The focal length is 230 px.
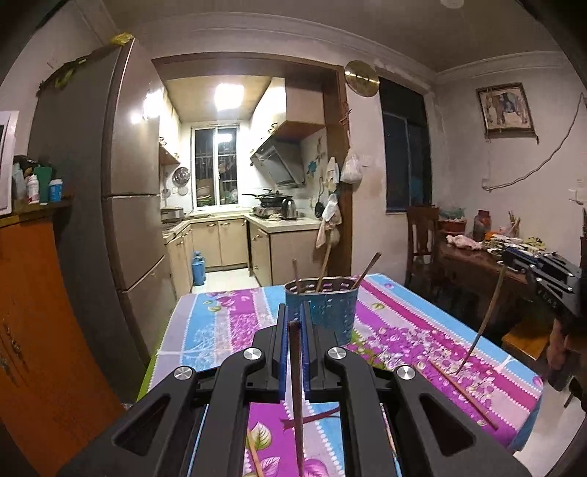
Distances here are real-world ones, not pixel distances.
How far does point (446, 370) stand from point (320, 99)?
6.745 ft

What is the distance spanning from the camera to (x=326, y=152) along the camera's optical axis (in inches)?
72.28

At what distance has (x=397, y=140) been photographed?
70.08 inches

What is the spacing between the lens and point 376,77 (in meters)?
1.444

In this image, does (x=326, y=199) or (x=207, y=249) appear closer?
(x=326, y=199)

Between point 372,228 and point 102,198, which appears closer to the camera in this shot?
point 102,198

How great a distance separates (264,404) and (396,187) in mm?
2025

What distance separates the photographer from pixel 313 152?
2111mm

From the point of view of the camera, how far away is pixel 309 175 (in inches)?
89.25

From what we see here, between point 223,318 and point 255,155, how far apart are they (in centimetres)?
280.3

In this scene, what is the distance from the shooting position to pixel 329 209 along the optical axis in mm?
1731

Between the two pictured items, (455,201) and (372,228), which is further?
(455,201)

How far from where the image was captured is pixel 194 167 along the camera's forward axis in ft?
10.510

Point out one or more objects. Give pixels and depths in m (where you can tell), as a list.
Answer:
- dark brown chopstick (296, 367)
- orange cabinet (29, 312)
- tall fridge (121, 220): 0.663 m
- flowered tablecloth (228, 330): 0.532 m
- blue perforated utensil holder (323, 310): 0.434 m
- wooden chair (422, 228): 1.917 m

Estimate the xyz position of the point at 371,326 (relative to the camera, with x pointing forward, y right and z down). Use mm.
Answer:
(529, 199, 195)

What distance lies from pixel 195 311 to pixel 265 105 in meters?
2.423

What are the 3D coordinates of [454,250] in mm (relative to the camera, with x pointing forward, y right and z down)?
(1133, 996, 4)

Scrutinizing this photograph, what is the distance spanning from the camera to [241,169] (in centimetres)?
347.2
